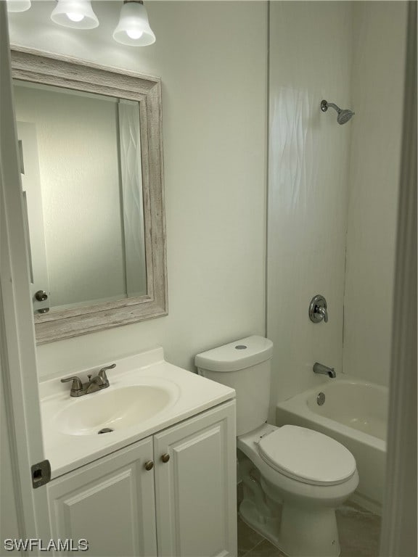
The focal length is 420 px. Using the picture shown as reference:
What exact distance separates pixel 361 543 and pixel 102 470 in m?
0.87

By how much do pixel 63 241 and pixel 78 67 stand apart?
63 centimetres

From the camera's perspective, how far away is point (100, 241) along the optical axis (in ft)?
5.43

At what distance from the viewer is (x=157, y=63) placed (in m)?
1.72

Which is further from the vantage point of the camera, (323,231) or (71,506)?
(71,506)

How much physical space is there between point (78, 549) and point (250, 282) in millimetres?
1369

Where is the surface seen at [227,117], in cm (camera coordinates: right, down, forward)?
(9, -76, 198)

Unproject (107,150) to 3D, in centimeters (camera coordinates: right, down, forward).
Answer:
(-39, -50, 164)

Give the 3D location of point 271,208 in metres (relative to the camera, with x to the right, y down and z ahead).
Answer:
(0.32, -0.36, 2.16)

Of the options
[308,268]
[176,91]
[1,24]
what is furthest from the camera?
[176,91]

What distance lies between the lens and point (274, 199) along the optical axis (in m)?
2.10

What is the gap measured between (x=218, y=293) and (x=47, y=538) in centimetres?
128

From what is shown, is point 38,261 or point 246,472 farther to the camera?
point 246,472

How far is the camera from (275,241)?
2.12 m

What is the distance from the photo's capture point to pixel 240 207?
6.86 feet

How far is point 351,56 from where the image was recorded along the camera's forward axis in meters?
0.56

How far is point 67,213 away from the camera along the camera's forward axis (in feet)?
5.09

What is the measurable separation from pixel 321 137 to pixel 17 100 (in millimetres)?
1042

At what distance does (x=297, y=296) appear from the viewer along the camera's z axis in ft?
5.16

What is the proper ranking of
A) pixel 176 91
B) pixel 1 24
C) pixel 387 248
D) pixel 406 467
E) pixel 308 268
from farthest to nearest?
pixel 176 91
pixel 308 268
pixel 1 24
pixel 387 248
pixel 406 467

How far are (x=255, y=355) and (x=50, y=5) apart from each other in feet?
5.11

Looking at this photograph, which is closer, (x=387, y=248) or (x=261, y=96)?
(x=387, y=248)

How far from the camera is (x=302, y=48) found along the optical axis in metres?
1.36
